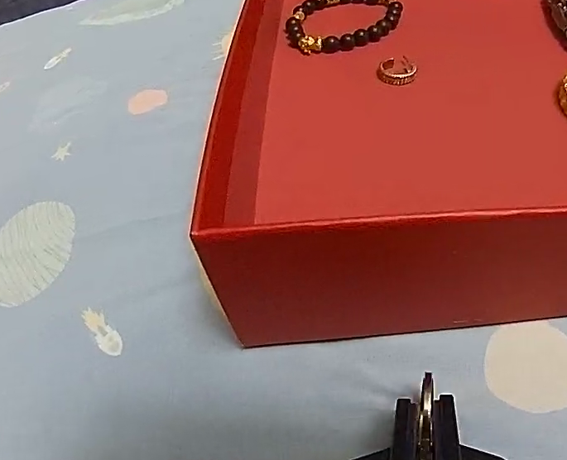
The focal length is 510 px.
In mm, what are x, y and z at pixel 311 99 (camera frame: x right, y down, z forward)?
(10, -56, 217)

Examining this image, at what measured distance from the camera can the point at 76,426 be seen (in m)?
0.139

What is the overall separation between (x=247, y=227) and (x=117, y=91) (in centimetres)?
17.8

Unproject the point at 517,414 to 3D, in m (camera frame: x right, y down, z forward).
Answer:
(0.061, 0.049, 0.120)

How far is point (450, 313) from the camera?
0.433 ft

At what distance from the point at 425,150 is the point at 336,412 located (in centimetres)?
10.6

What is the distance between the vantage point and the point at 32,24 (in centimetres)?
35.1

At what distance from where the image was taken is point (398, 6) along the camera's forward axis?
25.8 cm

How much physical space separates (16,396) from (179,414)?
0.062 m

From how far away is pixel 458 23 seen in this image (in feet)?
0.826

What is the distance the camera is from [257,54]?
7.73 inches

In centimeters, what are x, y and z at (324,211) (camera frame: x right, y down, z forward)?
(1.4, -0.6, 17.3)

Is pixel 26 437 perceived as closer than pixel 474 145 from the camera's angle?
Yes

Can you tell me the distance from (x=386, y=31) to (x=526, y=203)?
0.127 metres

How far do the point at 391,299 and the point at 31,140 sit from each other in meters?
0.204

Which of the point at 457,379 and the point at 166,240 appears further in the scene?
the point at 166,240

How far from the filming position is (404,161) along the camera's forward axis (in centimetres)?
18.5

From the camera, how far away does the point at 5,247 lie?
19.2 cm

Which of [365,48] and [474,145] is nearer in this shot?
[474,145]

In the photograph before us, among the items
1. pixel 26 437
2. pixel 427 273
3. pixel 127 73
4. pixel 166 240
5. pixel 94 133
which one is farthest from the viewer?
pixel 127 73

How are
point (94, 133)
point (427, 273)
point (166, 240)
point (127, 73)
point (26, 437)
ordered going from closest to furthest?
point (427, 273)
point (26, 437)
point (166, 240)
point (94, 133)
point (127, 73)

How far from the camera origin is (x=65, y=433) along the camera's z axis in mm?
138

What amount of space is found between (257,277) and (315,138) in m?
0.094
